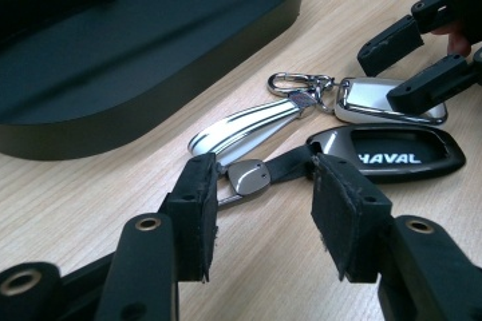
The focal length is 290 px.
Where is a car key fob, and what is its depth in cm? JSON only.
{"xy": [398, 153], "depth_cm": 16.2}
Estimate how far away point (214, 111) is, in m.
0.191
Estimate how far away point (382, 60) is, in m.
0.201
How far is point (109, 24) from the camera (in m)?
0.236
